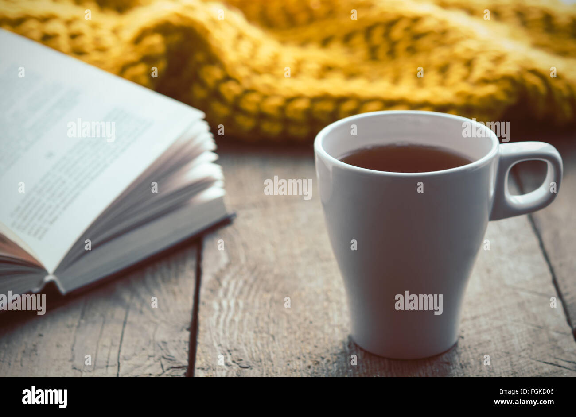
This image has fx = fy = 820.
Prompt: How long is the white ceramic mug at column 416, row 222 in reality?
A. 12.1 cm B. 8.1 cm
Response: A.

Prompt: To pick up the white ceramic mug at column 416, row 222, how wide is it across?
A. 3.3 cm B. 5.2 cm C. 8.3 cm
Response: C.

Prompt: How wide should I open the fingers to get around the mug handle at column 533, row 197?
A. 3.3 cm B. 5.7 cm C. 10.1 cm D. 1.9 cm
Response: A.

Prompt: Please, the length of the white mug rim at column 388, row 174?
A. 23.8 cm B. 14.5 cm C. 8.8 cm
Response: C.

